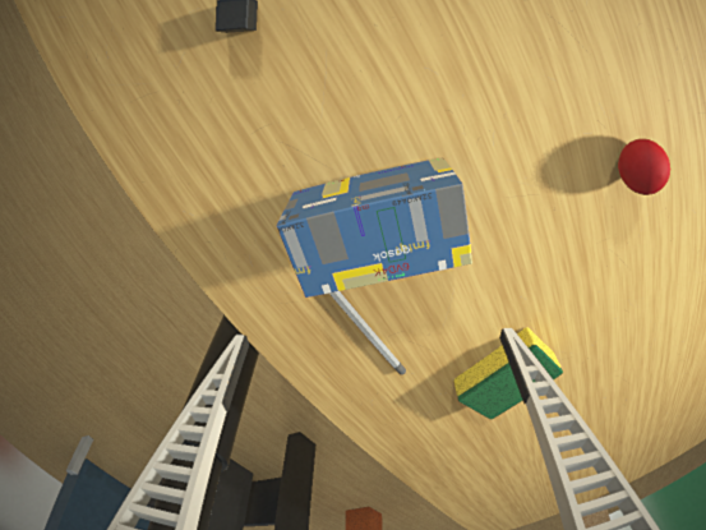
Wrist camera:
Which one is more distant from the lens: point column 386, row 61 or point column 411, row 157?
Looking at point column 386, row 61 and point column 411, row 157, the one further back is point column 411, row 157.
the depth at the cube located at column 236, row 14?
The depth of the cube located at column 236, row 14 is 16.9 centimeters.
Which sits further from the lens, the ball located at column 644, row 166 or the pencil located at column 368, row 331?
Comparing the ball located at column 644, row 166 and the pencil located at column 368, row 331, the more distant object is the pencil.
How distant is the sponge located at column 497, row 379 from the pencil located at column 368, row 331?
The segment joining the pencil located at column 368, row 331 and the sponge located at column 497, row 379 has a length of 12.9 centimeters.
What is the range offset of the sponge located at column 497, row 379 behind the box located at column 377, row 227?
The depth of the sponge located at column 497, row 379 minus the depth of the box located at column 377, row 227 comes out to 10.5 centimeters.
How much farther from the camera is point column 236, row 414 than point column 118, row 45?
Compared with point column 118, row 45, point column 236, row 414 is farther from the lens by 30.3 centimeters.
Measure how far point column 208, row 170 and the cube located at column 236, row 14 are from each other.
A string stretched from point column 208, row 170 to the cube located at column 236, row 14 would measure 11.1 centimeters.
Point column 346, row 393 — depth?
In this image, the depth of point column 346, row 393 is roughly 36.1 centimeters.
